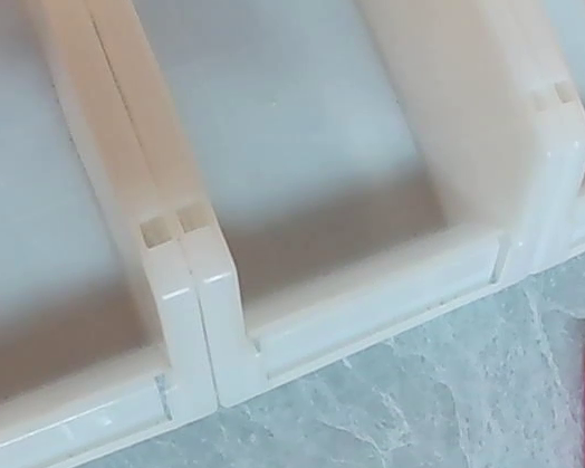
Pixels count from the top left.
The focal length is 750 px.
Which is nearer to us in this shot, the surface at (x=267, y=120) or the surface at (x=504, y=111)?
the surface at (x=504, y=111)
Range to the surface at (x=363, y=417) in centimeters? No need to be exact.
28 cm
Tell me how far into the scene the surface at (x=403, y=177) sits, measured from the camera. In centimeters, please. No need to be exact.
28 cm
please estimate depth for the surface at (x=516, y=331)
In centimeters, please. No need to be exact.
30 cm
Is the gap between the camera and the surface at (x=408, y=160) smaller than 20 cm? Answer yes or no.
no
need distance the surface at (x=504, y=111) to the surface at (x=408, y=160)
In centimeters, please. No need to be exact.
6 cm
